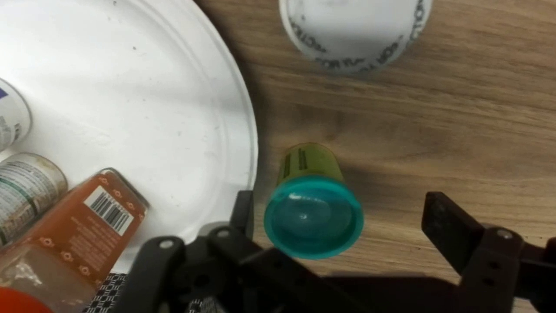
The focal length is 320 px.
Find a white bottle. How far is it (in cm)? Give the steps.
Location: (356, 33)
Opposite edges: (289, 37), (417, 37)
Size in the image = 417 - 289 = 128 px
Real size ≈ 3.7 cm
Depth = focal length · real size / size in the image = 320 · 3.7 / 128 = 9.2 cm
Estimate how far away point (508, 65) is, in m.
0.176
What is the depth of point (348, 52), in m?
0.095
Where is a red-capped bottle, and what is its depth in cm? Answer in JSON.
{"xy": [83, 226], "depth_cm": 17.7}
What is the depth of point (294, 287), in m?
0.082
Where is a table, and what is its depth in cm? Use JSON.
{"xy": [478, 126], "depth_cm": 19.3}
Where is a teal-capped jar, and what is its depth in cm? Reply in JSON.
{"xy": [309, 202], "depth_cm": 16.2}
